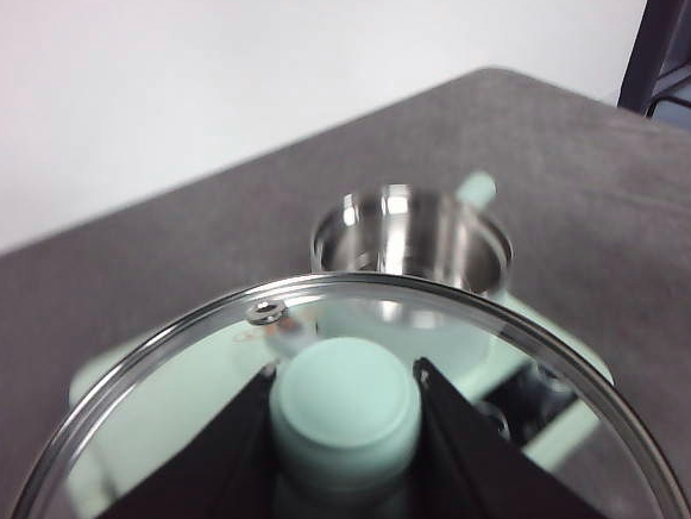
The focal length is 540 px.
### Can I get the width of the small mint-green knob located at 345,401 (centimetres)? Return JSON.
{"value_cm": 2.7}

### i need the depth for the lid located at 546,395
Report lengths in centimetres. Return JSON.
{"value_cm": 41.2}

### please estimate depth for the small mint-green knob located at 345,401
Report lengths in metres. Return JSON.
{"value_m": 0.104}

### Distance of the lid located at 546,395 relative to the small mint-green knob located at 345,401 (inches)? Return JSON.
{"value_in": 13.9}

